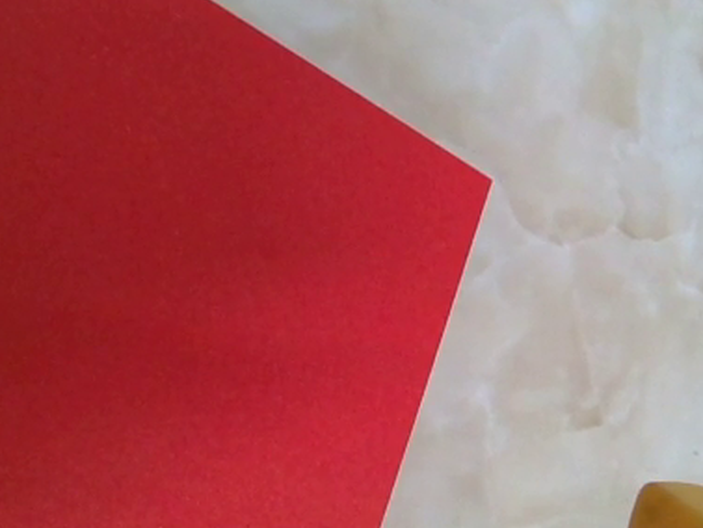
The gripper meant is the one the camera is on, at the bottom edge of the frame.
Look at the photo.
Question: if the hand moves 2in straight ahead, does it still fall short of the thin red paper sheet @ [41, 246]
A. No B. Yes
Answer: A

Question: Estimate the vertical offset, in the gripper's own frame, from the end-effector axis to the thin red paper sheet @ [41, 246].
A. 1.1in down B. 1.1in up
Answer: B

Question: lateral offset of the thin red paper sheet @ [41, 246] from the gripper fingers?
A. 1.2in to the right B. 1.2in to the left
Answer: B

